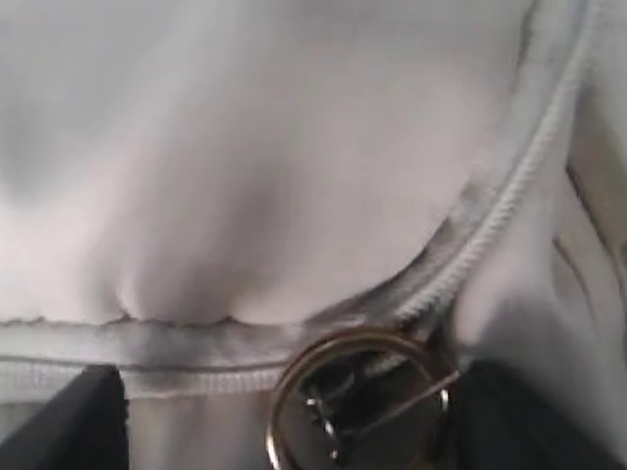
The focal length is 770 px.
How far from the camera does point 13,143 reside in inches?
4.56

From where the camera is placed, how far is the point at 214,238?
4.55 inches

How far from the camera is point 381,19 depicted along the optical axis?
0.372ft

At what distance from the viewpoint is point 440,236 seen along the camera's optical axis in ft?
0.382

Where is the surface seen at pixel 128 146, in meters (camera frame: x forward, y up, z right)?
(0.113, 0.013, -0.028)

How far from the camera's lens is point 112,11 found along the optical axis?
4.74 inches

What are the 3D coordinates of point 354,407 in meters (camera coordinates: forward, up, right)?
(0.120, -0.027, 0.006)

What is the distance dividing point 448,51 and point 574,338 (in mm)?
45

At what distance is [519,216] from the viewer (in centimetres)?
11.6

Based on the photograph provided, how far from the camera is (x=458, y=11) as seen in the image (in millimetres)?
114

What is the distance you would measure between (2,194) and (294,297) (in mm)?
47

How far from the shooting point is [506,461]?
10.6 cm

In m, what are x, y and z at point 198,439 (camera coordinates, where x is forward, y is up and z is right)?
(0.124, -0.033, -0.018)

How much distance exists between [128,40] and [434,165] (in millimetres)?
51

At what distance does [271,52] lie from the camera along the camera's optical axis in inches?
4.47

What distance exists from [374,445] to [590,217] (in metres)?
0.049

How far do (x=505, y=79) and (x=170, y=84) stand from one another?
0.162ft
